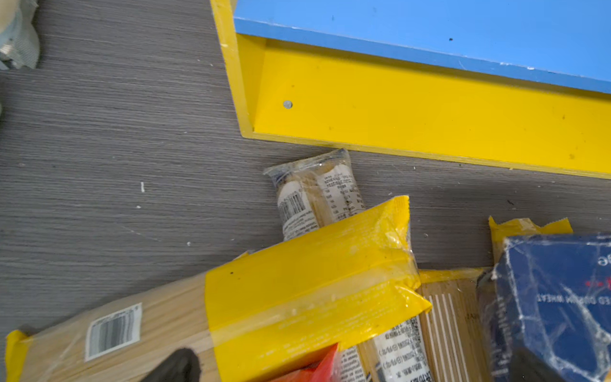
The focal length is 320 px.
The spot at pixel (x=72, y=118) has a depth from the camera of 13.4 in.
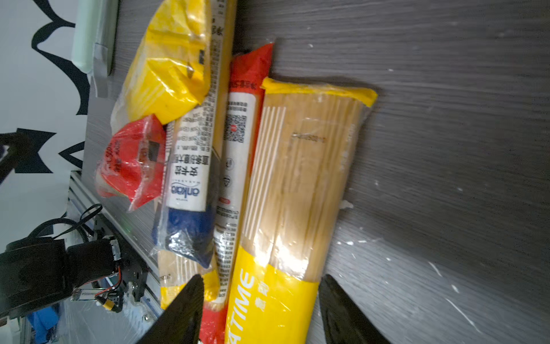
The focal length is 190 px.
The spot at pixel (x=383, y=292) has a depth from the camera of 5.6 in.
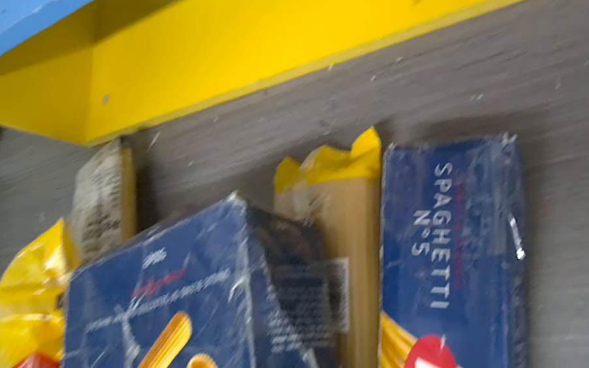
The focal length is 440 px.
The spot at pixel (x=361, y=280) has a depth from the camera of 9.8 in.
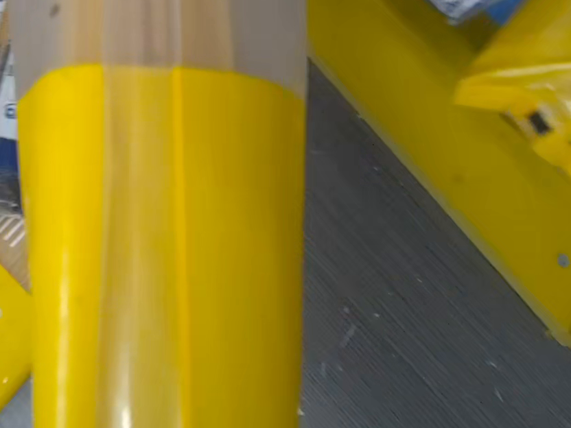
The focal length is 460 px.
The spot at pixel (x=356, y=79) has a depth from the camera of 14.2 in.
